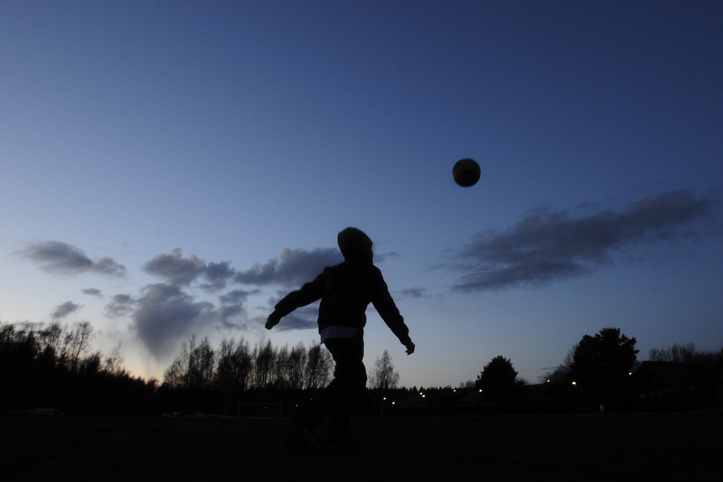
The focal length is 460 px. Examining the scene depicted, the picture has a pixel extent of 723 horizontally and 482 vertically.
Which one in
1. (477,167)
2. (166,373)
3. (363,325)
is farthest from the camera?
(166,373)

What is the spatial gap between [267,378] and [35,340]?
1146 inches

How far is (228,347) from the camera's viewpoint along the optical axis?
66562mm

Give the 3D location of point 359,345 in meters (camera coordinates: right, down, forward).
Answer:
(-0.02, 0.74, 3.27)

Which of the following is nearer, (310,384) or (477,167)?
(477,167)

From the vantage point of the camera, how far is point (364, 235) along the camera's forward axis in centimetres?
364

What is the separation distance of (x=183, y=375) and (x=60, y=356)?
1637 centimetres

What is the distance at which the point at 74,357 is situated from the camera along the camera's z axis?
55.6m

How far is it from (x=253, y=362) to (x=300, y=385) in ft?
25.1

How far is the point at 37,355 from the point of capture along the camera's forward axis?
5247cm

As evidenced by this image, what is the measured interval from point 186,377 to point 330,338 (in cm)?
6974

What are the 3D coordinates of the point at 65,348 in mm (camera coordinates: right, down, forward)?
(-35510, 12941, 55531)

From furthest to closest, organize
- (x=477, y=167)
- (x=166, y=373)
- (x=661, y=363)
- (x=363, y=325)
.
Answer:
(x=166, y=373)
(x=661, y=363)
(x=477, y=167)
(x=363, y=325)

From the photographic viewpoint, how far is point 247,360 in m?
66.4

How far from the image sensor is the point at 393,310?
349cm

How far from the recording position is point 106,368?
6488 centimetres

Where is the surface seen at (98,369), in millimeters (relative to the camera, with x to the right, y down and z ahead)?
(-35364, 17283, 62250)

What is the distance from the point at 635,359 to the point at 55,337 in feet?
216

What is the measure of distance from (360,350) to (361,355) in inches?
1.9

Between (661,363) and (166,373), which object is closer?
(661,363)

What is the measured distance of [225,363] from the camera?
6544 centimetres

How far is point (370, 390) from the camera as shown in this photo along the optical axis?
234 ft
